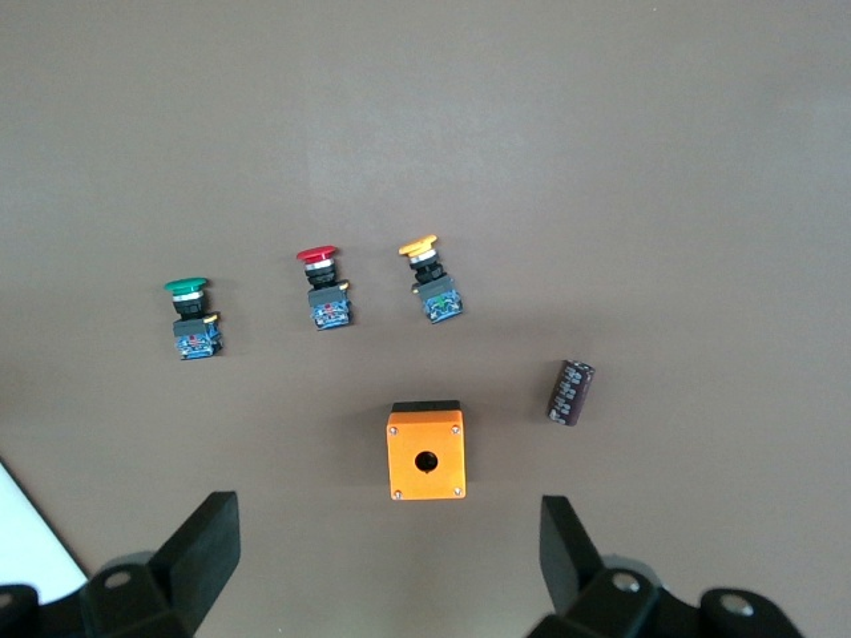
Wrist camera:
how far in front of the tool tip is the orange box at 426,453, along the approach
Round it. Approx. 13 inches
